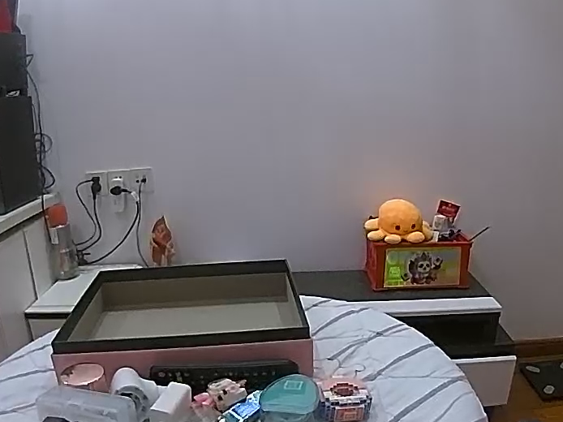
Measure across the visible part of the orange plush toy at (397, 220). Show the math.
Real size ≈ 18.6 cm
Edge pixels: (365, 222), (422, 220)
Apparent size = √((422 − 365)² + (222 − 220)²) = 57 px
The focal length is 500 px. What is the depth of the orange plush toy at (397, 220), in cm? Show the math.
Distance from the camera = focal length × real size ÷ apparent size = 500 × 18.6 ÷ 57 = 163.2 cm
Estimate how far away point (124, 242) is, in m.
1.720
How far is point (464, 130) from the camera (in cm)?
161.9
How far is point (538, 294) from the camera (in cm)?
183.3
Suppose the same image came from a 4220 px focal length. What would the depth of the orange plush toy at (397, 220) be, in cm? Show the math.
Distance from the camera = focal length × real size ÷ apparent size = 4220 × 18.6 ÷ 57 = 1377.1 cm
